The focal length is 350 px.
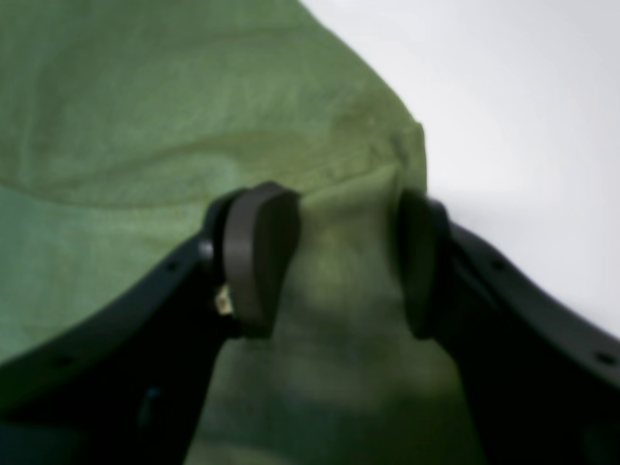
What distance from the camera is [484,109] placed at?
14.7cm

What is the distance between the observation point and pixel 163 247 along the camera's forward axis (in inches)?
5.59

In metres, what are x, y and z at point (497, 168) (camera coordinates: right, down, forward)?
(0.079, -0.027, 0.144)

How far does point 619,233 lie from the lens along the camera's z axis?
0.426ft

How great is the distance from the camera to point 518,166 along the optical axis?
14.2 cm

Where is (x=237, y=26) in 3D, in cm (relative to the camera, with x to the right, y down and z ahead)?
(-3.4, -9.8, 17.2)

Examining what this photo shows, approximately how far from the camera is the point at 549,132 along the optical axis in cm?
14.0

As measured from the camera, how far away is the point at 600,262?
0.131 m

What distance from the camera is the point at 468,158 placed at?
0.147 m

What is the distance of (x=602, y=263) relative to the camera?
0.131 metres

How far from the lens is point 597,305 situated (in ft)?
0.428
